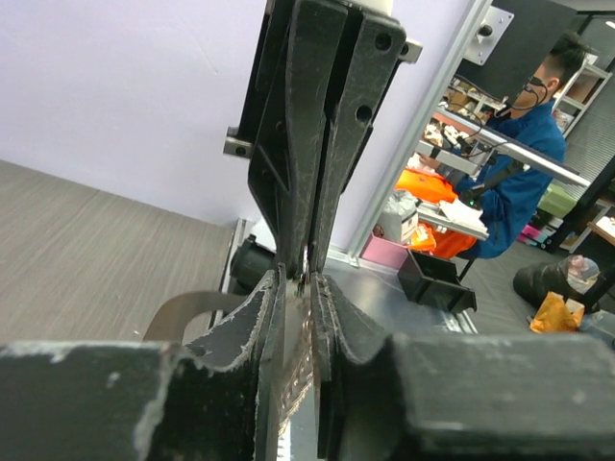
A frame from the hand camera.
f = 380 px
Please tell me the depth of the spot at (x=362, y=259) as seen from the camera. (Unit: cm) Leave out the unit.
96.0
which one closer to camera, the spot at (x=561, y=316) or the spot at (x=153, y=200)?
spot at (x=153, y=200)
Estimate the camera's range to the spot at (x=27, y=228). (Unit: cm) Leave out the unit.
63.0
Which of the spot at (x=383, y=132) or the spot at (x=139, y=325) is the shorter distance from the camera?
spot at (x=139, y=325)
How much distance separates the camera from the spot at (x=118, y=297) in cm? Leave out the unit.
57.9
